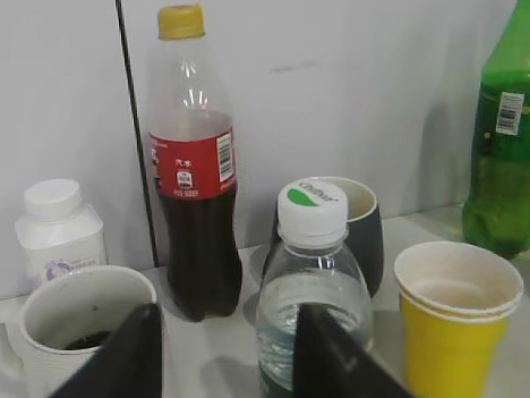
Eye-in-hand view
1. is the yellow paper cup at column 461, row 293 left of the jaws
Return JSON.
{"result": false}
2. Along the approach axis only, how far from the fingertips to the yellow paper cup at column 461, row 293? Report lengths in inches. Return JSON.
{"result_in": 8.6}
